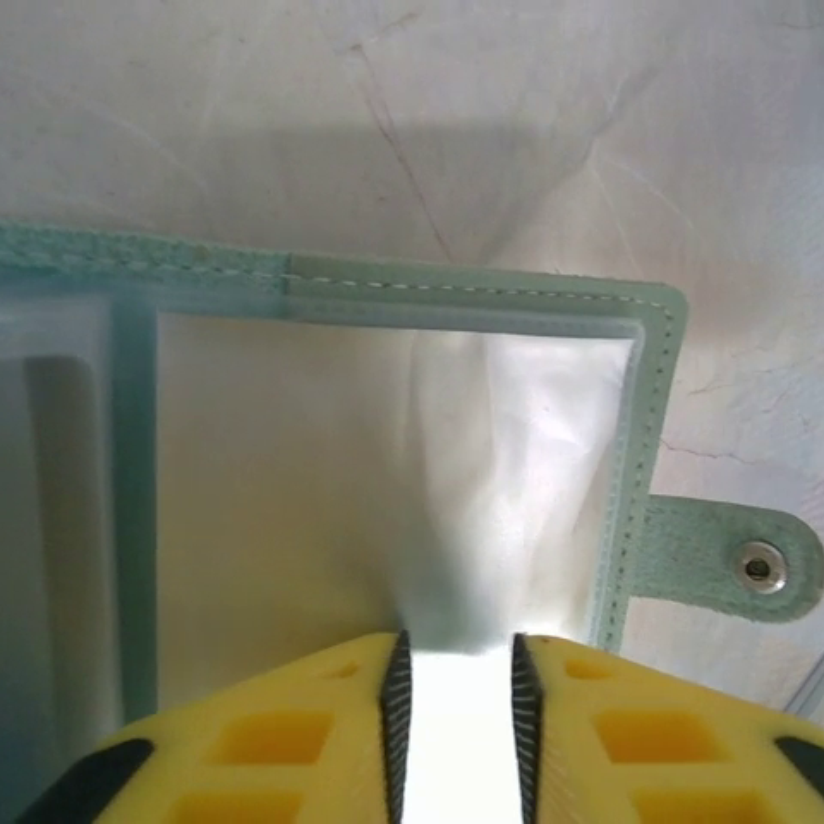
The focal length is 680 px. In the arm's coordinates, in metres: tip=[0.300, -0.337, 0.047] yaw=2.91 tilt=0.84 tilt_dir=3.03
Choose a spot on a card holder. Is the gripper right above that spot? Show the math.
Card holder: pixel (399, 464)
Spot straight below the gripper: (430, 649)
Gap right in the image ≈ -0.001 m
Gap up in the image ≈ 0.029 m
Image right, in the arm's axes = (cos(yaw), sin(yaw)) = (cos(2.91), sin(2.91)) = (-0.973, 0.230)
Image up, in the arm's axes = (-sin(yaw), cos(yaw)) = (-0.230, -0.973)
Move = gap right × image right + gap up × image up = -0.001 × (-0.973, 0.230) + 0.029 × (-0.230, -0.973) = (-0.006, -0.028) m
Goal = tip + move = (0.300, -0.337) + (-0.006, -0.028) = (0.294, -0.365) m
Distance to move = √((-0.006)² + (-0.028)²) = 0.029 m
Lined up (within 0.02 m)? 0.029 ≥ 0.02, so no
